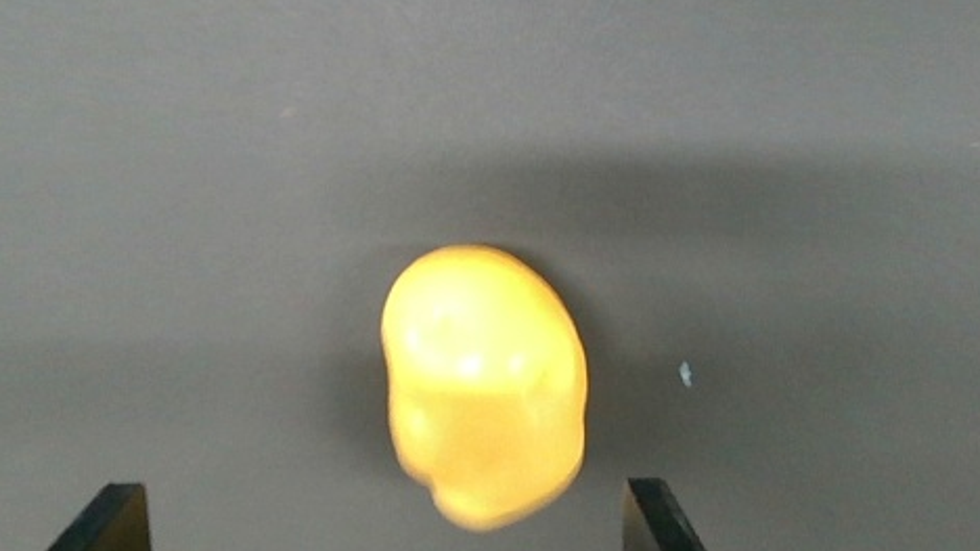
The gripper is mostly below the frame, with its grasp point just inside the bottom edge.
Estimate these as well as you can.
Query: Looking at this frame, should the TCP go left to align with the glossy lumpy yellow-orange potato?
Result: no
